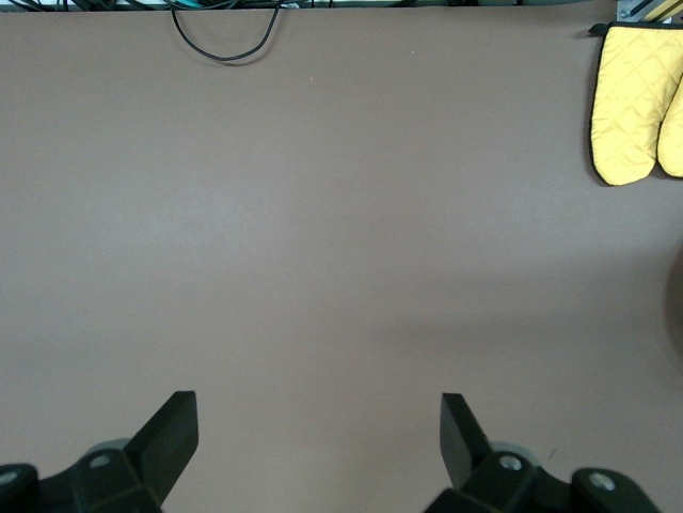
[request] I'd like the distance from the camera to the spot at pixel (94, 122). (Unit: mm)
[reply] 613 mm
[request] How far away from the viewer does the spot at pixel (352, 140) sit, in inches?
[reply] 24.3 in
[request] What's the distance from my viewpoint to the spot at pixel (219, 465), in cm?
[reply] 63.9 cm
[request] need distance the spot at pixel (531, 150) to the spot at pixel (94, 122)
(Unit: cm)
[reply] 65.9 cm
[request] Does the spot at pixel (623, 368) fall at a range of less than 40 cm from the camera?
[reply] nope
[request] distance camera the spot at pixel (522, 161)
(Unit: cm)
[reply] 62.2 cm
